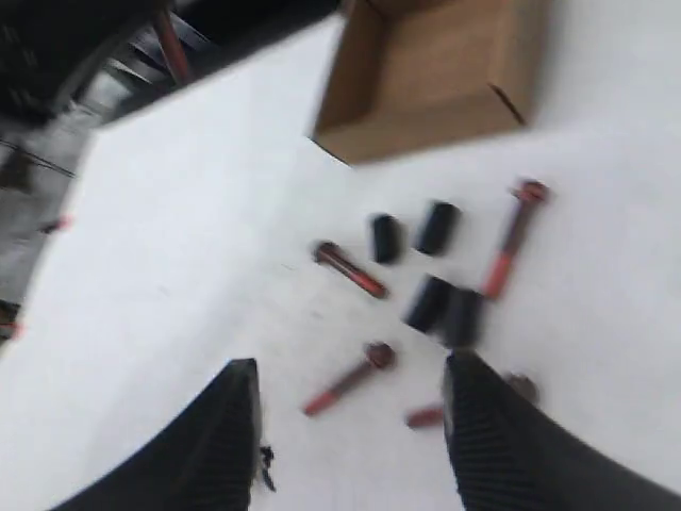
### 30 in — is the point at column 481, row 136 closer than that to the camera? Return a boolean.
True

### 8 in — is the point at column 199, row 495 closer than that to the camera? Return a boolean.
True

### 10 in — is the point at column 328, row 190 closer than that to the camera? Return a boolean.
False

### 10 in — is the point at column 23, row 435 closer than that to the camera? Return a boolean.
False

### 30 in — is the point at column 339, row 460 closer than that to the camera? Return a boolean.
True

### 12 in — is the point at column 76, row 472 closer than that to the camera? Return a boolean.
False

